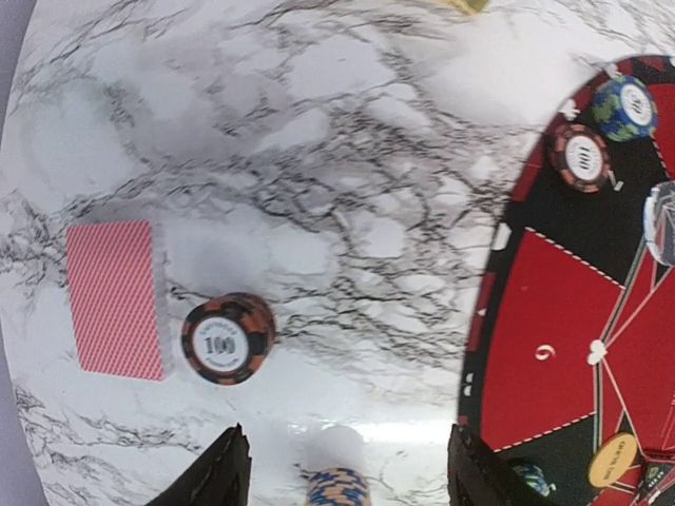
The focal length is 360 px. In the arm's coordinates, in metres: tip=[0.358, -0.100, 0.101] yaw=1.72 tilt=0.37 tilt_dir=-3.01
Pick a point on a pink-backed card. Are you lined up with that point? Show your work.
Pink-backed card: at (113, 308)
Spot straight below the gripper: (346, 348)
Gap right in the picture ≈ -0.130 m
Gap up in the picture ≈ 0.024 m
Picture right, in the arm's axes = (cos(yaw), sin(yaw)) = (cos(1.72), sin(1.72)) = (-0.149, 0.989)
Picture up, in the arm's axes = (-sin(yaw), cos(yaw)) = (-0.989, -0.149)
Move = gap right · picture right + gap up · picture up = -0.130 · (-0.149, 0.989) + 0.024 · (-0.989, -0.149) = (-0.004, -0.132) m
Goal = tip + move = (0.358, -0.100) + (-0.004, -0.132) = (0.354, -0.232) m
Length of the move = √((-0.004)² + (-0.132)²) = 0.132 m
Lined up (within 0.02 m)? 0.132 ≥ 0.02, so no
